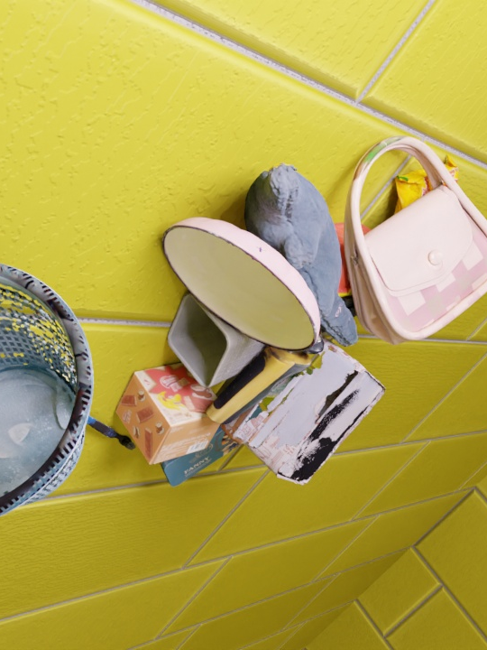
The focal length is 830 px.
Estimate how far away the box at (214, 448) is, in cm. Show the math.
Edges: (161, 469), (258, 403)
Physical size ≈ 17.2 cm
Size in the image = √((258 - 161)² + (469 - 403)²) = 117 px
Distance from the camera = focal length × physical size / size in the image = 830 × 17.2 / 117 = 122.0 cm
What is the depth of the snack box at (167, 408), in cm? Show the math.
Edges: (121, 423), (213, 394)
Physical size ≈ 12.3 cm
Size in the image = √((213 - 121)² + (423 - 394)²) = 96 px
Distance from the camera = focal length × physical size / size in the image = 830 × 12.3 / 96 = 106.3 cm
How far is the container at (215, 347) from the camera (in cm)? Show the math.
Edges: (181, 298), (260, 352)
Physical size ≈ 11.7 cm
Size in the image = √((260 - 181)² + (352 - 298)²) = 96 px
Distance from the camera = focal length × physical size / size in the image = 830 × 11.7 / 96 = 101.2 cm
